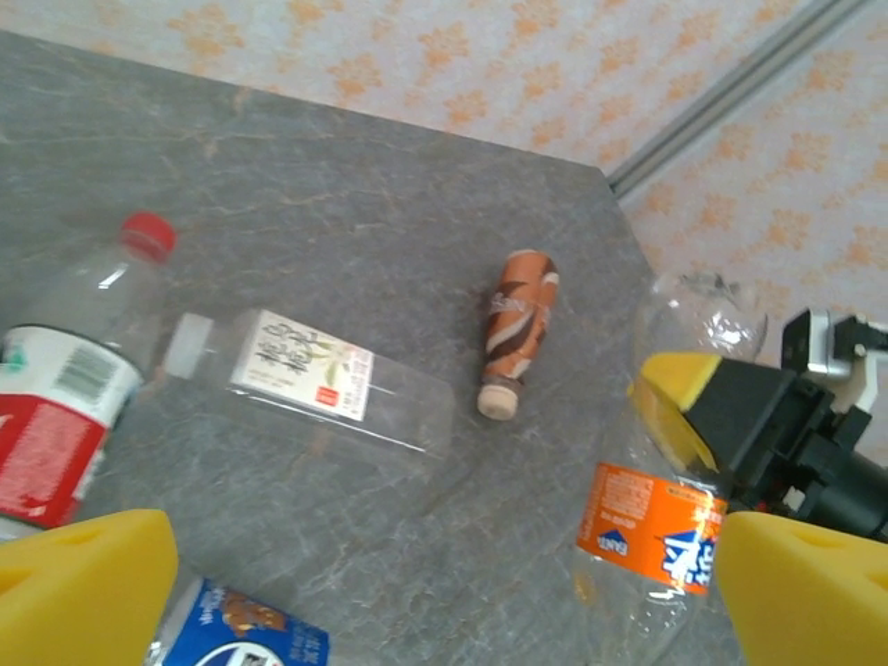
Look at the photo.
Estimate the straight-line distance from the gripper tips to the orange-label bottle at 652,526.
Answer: ~22.6cm
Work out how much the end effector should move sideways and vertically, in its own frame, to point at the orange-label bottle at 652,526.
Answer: right by 10.8cm, down by 13.9cm
